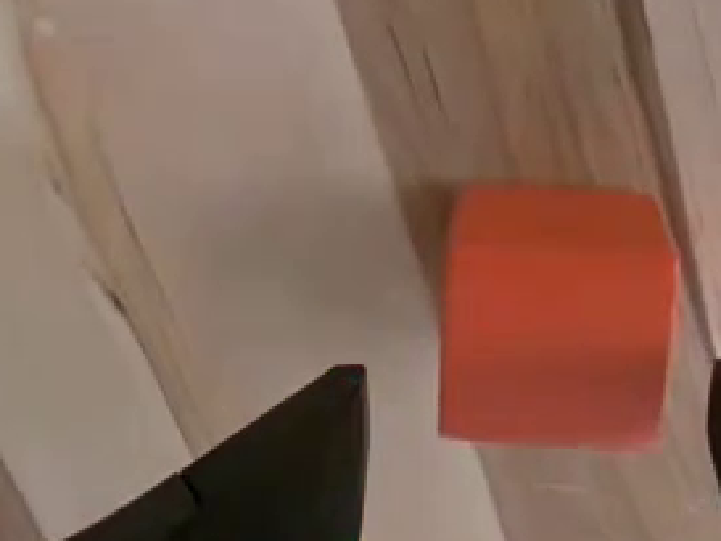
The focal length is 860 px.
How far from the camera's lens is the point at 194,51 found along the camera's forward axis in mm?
135

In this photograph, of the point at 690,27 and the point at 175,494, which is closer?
the point at 175,494

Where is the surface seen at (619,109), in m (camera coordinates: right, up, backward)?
(0.040, 0.025, -0.126)

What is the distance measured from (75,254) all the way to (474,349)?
0.076m

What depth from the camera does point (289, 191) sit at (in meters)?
0.141

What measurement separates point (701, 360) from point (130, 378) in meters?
0.100

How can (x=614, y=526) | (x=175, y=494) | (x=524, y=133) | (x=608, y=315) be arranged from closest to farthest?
(x=175, y=494) → (x=608, y=315) → (x=524, y=133) → (x=614, y=526)

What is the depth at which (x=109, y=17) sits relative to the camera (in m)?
0.136

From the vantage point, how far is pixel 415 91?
0.131 m

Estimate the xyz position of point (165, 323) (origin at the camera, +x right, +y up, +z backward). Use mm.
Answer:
(-33, -9, -154)

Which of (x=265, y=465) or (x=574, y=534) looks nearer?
(x=265, y=465)

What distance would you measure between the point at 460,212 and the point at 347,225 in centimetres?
2.5

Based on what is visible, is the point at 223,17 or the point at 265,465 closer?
the point at 265,465

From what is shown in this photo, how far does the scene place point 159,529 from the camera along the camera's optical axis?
68mm

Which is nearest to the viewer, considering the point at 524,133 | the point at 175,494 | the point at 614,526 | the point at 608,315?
the point at 175,494

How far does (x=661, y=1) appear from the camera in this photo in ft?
0.393

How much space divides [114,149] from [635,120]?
83 mm

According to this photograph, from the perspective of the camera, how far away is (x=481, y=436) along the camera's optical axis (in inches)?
4.54

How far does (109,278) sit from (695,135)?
100 millimetres

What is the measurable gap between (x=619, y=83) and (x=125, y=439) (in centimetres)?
10.8

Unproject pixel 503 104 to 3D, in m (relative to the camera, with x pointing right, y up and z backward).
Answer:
(0.022, 0.026, -0.129)

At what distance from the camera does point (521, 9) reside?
0.406ft

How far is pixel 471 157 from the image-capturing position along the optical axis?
133 mm
